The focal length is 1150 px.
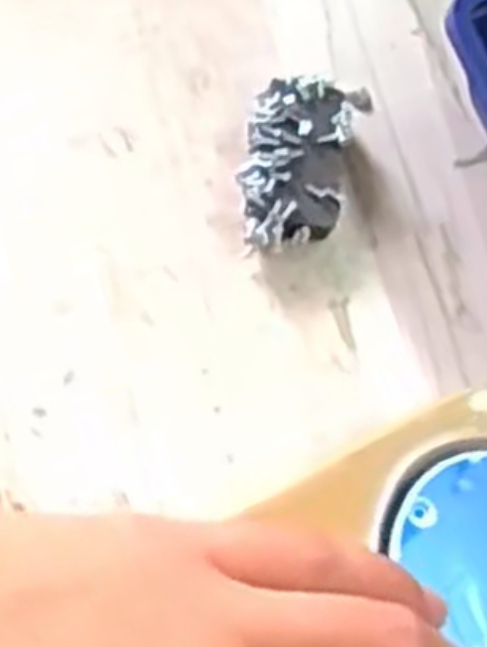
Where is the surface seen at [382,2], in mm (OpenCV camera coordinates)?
(49, -112, 396)

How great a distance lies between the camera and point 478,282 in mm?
369

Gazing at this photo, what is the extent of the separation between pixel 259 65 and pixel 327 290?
0.079 metres

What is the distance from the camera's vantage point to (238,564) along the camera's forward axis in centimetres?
23.5

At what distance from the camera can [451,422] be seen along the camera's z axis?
292 mm

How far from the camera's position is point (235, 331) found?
1.138 feet

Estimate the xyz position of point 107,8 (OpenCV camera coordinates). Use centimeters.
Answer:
(-4.5, -10.4, 37.0)

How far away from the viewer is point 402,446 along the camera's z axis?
0.945 ft

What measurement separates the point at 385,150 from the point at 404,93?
0.082 feet

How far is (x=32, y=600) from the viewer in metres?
0.215

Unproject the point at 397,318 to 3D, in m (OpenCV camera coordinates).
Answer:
(0.047, -0.002, 0.358)

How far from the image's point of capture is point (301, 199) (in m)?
0.346

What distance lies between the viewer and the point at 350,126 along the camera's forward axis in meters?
0.362

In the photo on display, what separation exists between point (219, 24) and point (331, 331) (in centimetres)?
11.0

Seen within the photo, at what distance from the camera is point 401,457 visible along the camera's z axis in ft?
0.940

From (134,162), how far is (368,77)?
86 mm

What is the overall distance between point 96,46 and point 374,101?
0.094 m
